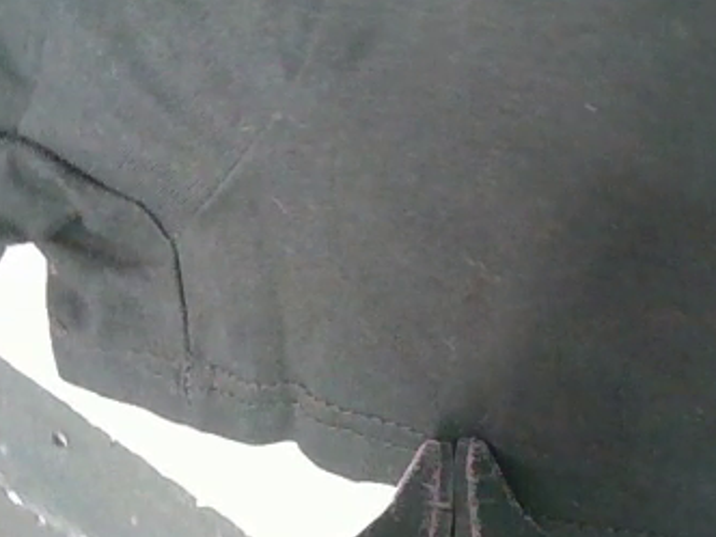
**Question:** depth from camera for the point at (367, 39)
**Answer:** 12.3 centimetres

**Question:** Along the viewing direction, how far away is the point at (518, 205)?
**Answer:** 12.0 centimetres

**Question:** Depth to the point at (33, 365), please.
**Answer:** 22.5 centimetres

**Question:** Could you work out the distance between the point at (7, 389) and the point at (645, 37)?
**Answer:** 20.0 centimetres

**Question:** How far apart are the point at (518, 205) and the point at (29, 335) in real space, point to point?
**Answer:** 14.6 centimetres

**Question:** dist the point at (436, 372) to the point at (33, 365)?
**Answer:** 12.8 centimetres

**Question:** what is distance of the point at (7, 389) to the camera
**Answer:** 24.1 centimetres

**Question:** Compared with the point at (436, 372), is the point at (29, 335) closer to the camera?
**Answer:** no

